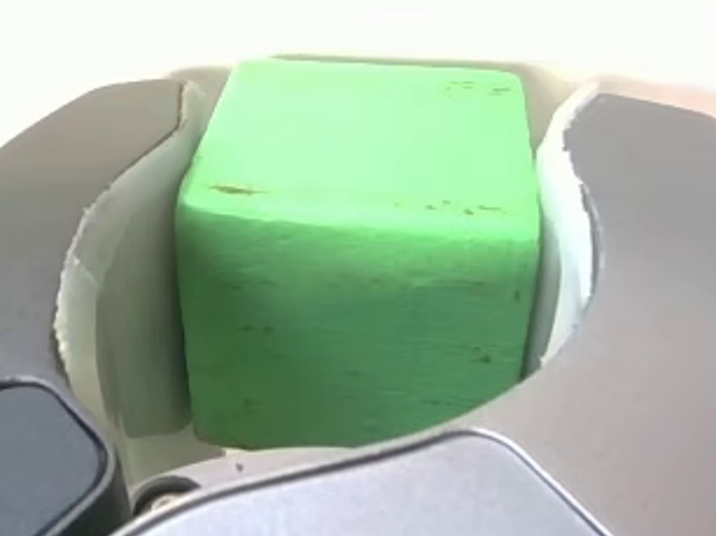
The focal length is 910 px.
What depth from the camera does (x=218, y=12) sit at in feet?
0.45

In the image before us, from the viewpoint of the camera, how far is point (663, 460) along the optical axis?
6.5 centimetres

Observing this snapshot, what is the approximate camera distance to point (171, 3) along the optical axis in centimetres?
13.8

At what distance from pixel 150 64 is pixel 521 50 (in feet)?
0.19

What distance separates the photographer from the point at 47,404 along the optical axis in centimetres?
7.0

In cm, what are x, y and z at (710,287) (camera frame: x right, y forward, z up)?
(2.8, 7.9, -0.1)

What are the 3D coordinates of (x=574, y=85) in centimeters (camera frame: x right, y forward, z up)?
(3.2, 13.9, 2.7)

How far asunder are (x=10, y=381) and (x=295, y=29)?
0.274 feet

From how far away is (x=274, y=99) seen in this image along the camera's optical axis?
11.9cm

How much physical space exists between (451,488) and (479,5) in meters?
0.09

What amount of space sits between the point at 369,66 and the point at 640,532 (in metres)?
0.08

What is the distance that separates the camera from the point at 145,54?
0.14 meters

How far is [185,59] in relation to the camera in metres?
0.14

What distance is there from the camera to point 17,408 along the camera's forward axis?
6.9 cm

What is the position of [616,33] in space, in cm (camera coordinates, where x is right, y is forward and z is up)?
(3.6, 13.4, 3.4)

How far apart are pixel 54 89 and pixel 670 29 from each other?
3.79 inches

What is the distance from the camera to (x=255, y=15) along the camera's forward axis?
0.451 ft
